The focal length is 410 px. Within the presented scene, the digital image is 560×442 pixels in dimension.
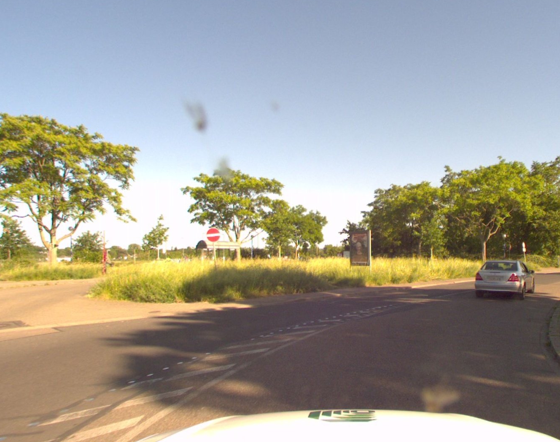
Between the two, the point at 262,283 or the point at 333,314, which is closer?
the point at 333,314

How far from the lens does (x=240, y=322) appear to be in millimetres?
9779

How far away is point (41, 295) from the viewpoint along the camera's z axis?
66.5 feet

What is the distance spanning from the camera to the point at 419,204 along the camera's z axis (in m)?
43.6

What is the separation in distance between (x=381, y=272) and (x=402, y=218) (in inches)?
1165

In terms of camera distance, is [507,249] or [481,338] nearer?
[481,338]

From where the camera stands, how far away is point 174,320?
10782 mm

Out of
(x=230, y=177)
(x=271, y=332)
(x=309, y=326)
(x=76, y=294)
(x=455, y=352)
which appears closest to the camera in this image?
(x=455, y=352)

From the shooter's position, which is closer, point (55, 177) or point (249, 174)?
point (55, 177)

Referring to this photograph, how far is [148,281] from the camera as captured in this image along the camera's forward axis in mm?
16992

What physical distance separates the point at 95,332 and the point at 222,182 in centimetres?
3716

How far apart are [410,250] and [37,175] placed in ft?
142

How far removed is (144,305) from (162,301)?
32.4 inches

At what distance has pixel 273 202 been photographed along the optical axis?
48.6 meters

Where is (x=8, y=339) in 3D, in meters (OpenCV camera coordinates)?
(-5.16, 2.30, 8.58)

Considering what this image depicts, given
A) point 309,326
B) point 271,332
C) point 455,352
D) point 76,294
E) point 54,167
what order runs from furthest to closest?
point 54,167
point 76,294
point 309,326
point 271,332
point 455,352

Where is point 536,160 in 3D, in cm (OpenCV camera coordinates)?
(2902, -680, 4321)

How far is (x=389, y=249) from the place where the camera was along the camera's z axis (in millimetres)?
57196

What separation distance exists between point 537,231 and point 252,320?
47816 mm

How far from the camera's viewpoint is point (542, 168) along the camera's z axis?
144ft

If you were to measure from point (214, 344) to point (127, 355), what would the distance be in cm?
142

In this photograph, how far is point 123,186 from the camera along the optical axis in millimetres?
35867

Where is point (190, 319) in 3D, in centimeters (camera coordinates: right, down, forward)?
(-222, 251, 1079)
